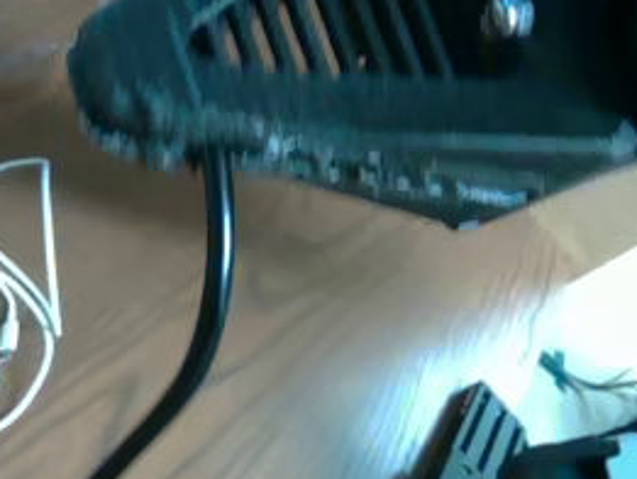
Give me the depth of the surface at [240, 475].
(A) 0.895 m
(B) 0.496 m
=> B
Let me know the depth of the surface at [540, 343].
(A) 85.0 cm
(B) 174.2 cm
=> A
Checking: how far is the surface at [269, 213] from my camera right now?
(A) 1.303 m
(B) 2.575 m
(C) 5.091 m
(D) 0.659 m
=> D
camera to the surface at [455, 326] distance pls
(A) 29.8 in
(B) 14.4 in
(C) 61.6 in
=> A
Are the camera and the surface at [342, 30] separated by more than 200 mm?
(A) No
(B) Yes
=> A
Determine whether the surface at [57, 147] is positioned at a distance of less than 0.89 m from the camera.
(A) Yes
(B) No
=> A
